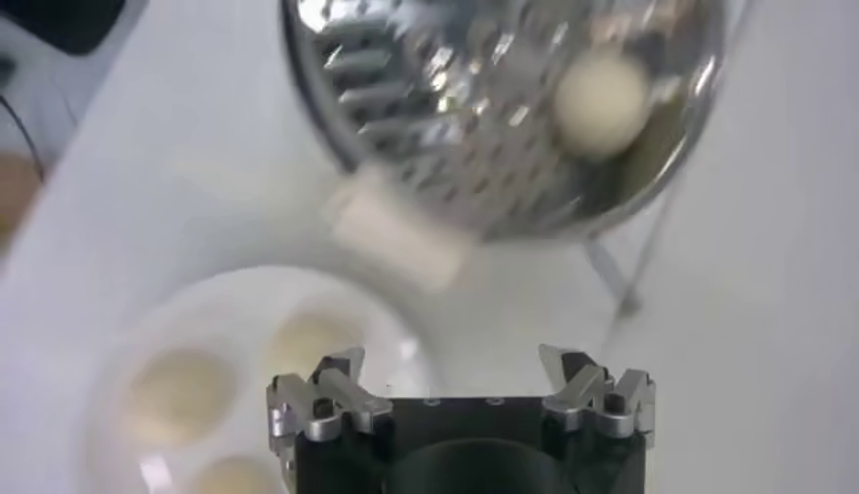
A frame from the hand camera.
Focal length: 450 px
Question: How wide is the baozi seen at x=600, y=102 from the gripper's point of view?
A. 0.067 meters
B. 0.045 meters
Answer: A

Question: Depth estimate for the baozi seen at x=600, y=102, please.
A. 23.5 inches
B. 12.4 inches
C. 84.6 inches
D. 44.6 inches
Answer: B

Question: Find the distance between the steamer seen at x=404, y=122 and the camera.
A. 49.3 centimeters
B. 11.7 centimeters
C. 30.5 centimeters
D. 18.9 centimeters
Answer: C

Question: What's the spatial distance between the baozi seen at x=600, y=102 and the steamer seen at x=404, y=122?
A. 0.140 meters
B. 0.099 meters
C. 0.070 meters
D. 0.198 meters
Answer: A

